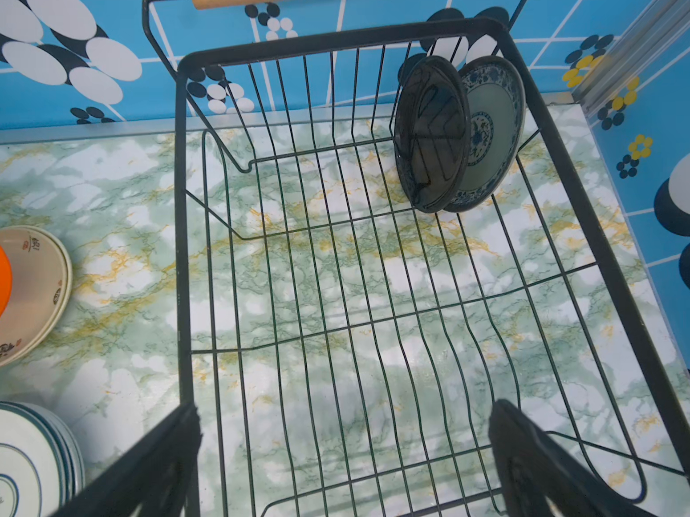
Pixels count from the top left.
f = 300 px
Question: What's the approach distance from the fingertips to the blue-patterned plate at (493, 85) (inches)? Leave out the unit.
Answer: 10.8

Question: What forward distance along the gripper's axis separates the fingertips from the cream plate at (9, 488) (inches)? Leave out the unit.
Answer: 3.4

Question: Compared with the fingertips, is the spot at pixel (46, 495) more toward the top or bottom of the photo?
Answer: bottom

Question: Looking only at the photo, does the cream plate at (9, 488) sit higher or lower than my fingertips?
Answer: lower

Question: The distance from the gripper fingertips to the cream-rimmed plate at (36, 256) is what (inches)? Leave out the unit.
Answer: 17.3

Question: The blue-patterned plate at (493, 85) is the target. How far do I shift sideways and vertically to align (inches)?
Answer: right 6.0 and up 3.6

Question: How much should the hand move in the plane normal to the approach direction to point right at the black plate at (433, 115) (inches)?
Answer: right 4.0 and up 2.5

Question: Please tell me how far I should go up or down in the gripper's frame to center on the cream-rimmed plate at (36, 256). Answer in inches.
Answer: down 3.0

